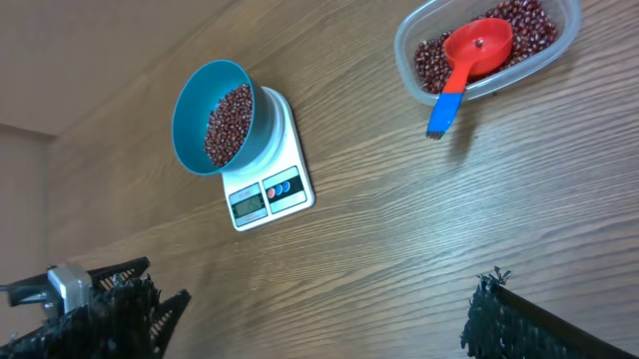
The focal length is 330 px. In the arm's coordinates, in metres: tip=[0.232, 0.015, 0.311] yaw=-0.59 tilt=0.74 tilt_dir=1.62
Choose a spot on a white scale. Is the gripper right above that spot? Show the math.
White scale: pixel (270, 193)
Spot straight below the gripper: (453, 243)
Offset right in the picture ≈ -0.255 m
Offset up in the picture ≈ 0.068 m
Picture right, in the arm's axes = (cos(yaw), sin(yaw)) = (cos(-0.59), sin(-0.59)) = (0.831, -0.556)
Picture up, in the arm's axes = (-sin(yaw), cos(yaw)) = (0.556, 0.831)
Move = offset right × picture right + offset up × picture up = -0.255 × (0.831, -0.556) + 0.068 × (0.556, 0.831) = (-0.174, 0.198) m
New position = tip + move = (0.232, 0.015) + (-0.174, 0.198) = (0.058, 0.213) m
Distance to move = √((-0.174)² + 0.198²) = 0.264 m
Lined up (within 0.02 m)? 0.264 ≥ 0.02, so no
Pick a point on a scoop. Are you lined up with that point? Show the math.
Scoop: pixel (477, 46)
Spot straight below the gripper: (453, 243)
Offset right in the picture ≈ 0.042 m
Offset up in the picture ≈ 0.214 m
Picture right, in the arm's axes = (cos(yaw), sin(yaw)) = (cos(-0.59), sin(-0.59)) = (0.831, -0.556)
Picture up, in the arm's axes = (-sin(yaw), cos(yaw)) = (0.556, 0.831)
Move = offset right × picture right + offset up × picture up = 0.042 × (0.831, -0.556) + 0.214 × (0.556, 0.831) = (0.154, 0.154) m
New position = tip + move = (0.232, 0.015) + (0.154, 0.154) = (0.386, 0.169) m
Distance to move = √(0.154² + 0.154²) = 0.218 m
Lined up (within 0.02 m)? 0.218 ≥ 0.02, so no
